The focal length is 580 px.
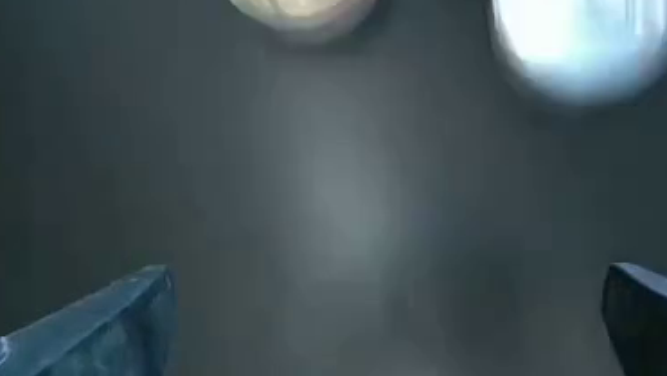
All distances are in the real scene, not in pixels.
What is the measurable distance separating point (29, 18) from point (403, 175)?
242 mm

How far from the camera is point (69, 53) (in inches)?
13.66

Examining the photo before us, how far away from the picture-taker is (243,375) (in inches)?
12.22

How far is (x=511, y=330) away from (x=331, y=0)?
0.601ft

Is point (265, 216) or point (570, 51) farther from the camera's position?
point (265, 216)

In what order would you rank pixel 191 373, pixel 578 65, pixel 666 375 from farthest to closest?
pixel 191 373, pixel 578 65, pixel 666 375

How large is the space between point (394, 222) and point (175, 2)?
0.580ft

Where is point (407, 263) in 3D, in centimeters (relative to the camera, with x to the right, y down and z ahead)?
(3.8, 3.9, 30.2)

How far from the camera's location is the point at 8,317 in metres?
0.336

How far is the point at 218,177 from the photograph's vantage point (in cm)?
32.3

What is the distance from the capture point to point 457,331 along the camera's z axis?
29.5 centimetres

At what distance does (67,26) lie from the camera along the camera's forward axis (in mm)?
349

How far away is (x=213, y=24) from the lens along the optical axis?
1.092 feet

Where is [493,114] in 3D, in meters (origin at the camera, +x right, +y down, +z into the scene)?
(0.083, -0.038, 0.302)

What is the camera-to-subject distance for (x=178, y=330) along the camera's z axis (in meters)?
0.319

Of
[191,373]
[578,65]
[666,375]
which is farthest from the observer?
[191,373]

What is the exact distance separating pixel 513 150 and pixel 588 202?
0.149 ft

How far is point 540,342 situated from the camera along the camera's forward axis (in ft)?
0.943

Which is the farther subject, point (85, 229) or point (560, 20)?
point (85, 229)

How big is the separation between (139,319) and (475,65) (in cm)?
25.3

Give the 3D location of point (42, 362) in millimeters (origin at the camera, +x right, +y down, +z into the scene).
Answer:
(-34, 21, 69)

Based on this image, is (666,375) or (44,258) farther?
(44,258)

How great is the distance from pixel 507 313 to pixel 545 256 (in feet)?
0.113
